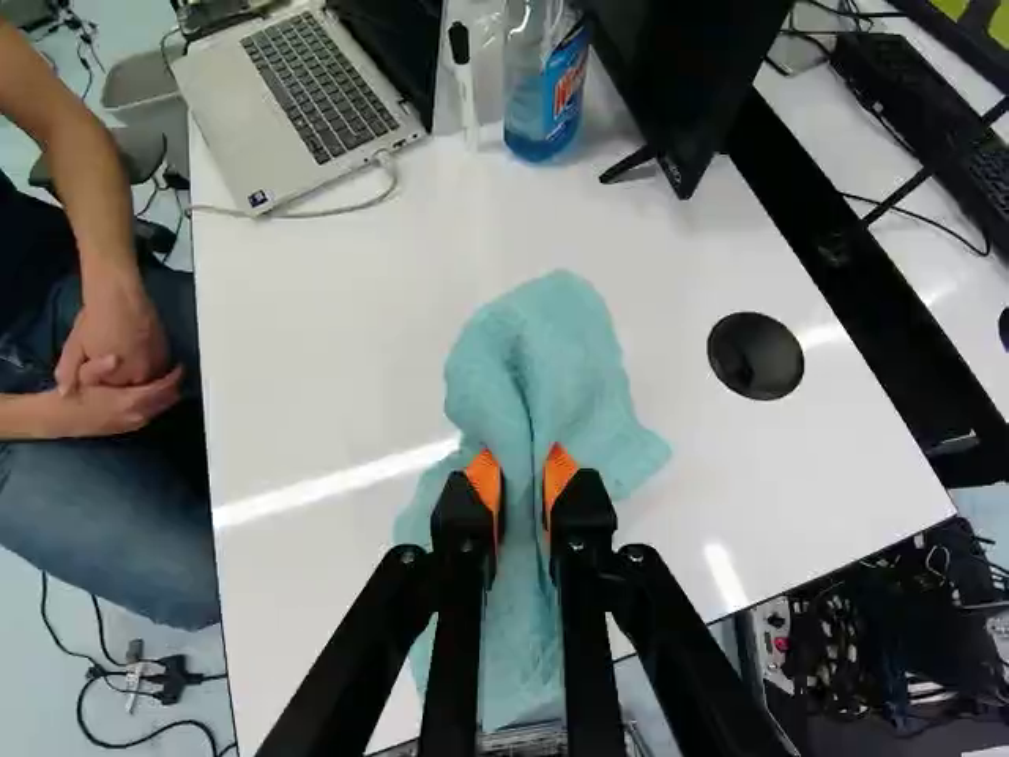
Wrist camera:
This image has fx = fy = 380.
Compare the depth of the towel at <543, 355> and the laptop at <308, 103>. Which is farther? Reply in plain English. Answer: Checking the towel at <543, 355> against the laptop at <308, 103>, the farther from the camera turns out to be the laptop.
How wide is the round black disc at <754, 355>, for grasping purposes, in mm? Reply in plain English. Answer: The breadth of the round black disc at <754, 355> is about 90 millimetres.
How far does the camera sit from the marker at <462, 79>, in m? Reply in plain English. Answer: The marker at <462, 79> appears at a camera distance of 0.362 metres.
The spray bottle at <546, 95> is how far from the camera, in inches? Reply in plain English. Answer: The camera sees the spray bottle at <546, 95> at a depth of 14.2 inches.
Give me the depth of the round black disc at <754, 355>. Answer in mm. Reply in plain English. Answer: From where the picture was taken, the round black disc at <754, 355> is about 351 millimetres away.
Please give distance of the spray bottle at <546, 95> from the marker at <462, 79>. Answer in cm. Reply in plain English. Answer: Going straight from the spray bottle at <546, 95> to the marker at <462, 79> covers 8.3 centimetres.
